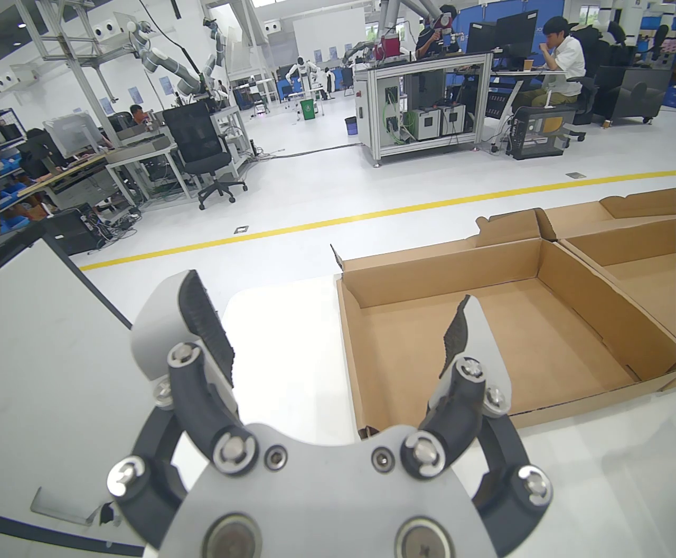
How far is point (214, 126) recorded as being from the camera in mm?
2760

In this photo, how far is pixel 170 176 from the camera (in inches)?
141.16

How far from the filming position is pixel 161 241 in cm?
244.3

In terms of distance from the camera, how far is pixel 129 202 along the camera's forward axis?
126.49 inches

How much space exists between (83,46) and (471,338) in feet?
17.307

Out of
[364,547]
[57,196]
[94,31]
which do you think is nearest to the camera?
[364,547]

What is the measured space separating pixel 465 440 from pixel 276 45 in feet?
24.298

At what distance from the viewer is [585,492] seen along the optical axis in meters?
0.191

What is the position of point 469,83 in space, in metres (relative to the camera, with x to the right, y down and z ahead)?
(1.592, -2.273, 2.726)

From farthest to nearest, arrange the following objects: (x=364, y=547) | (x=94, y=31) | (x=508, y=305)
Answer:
(x=94, y=31)
(x=508, y=305)
(x=364, y=547)

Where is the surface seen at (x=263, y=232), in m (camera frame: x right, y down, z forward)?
(-0.573, -0.440, 2.201)

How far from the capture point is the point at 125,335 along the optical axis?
1.744 feet

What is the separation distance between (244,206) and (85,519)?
2739mm

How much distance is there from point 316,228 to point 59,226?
9.242ft

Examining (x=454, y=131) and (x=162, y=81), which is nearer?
(x=454, y=131)

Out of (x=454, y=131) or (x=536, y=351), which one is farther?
(x=454, y=131)

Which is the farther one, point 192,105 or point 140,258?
point 192,105

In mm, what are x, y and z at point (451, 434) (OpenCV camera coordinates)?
(32, 40, 65)

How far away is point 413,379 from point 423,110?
10.718 ft

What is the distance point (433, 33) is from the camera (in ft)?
8.898

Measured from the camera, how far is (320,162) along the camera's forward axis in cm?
334.8

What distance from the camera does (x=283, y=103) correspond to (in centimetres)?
593.0

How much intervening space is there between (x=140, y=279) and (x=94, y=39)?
3.554 metres
